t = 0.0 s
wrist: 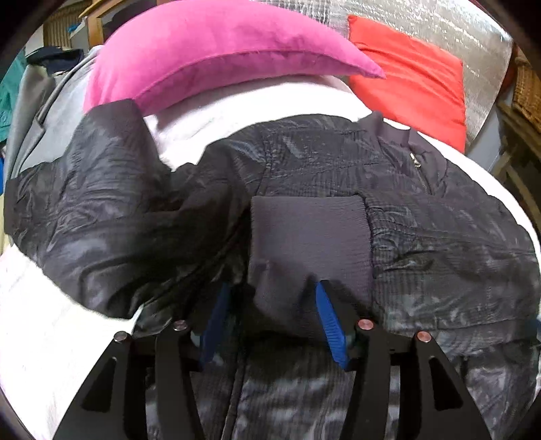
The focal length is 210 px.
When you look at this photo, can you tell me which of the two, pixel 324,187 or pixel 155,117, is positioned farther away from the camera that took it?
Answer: pixel 155,117
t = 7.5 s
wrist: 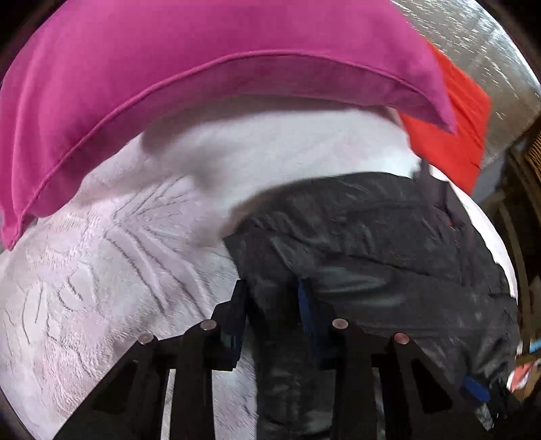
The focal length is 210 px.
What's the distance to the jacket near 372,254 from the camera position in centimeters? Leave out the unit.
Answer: 12.9
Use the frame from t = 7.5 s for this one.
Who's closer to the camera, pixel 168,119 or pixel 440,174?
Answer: pixel 168,119
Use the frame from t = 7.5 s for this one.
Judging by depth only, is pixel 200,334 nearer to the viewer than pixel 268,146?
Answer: Yes.
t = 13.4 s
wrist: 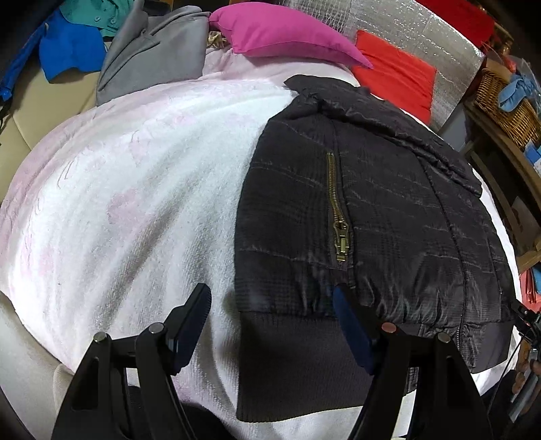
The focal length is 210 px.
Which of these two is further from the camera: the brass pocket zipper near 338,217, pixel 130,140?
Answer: pixel 130,140
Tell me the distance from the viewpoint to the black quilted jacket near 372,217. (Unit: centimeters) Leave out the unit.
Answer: 15.7
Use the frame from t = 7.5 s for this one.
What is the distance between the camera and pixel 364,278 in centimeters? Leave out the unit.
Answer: 11.9
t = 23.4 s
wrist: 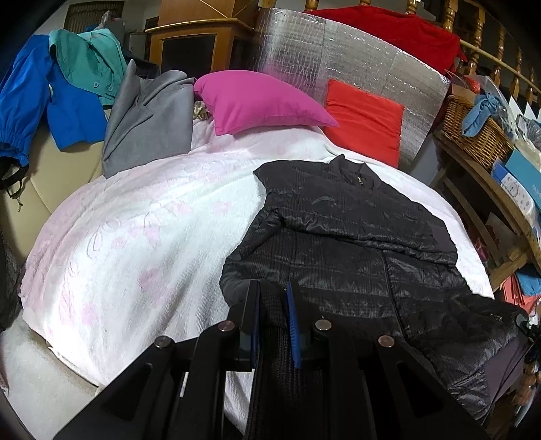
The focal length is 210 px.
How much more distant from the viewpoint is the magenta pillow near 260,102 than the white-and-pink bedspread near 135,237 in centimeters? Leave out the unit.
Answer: 14.6
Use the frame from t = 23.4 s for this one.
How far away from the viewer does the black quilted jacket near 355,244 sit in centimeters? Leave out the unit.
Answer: 32.9
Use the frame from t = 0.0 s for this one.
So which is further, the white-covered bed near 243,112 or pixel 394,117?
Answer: pixel 394,117
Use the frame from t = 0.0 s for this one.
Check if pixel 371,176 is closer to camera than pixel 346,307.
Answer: No.
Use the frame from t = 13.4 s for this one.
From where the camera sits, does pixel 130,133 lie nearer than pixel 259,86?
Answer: Yes.
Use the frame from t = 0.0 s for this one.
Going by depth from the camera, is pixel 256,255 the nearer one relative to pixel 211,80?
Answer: Yes.
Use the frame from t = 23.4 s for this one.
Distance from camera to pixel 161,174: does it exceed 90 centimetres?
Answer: No.
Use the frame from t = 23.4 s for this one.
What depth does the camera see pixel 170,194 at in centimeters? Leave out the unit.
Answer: 35.6
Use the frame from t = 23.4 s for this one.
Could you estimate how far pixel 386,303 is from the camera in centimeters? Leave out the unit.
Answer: 24.8
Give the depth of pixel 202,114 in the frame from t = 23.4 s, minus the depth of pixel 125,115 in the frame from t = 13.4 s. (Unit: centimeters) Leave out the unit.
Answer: 28.4
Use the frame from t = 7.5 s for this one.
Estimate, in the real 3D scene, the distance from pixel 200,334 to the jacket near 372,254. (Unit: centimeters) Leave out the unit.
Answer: 11.7
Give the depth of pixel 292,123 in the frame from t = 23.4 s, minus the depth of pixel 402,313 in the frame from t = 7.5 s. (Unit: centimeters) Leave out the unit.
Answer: 40.8
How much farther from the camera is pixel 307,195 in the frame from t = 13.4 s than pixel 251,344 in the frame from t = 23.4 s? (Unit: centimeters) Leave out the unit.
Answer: 9.0
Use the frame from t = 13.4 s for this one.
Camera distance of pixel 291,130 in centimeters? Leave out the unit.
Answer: 20.9
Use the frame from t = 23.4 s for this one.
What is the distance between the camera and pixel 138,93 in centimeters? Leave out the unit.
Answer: 42.8
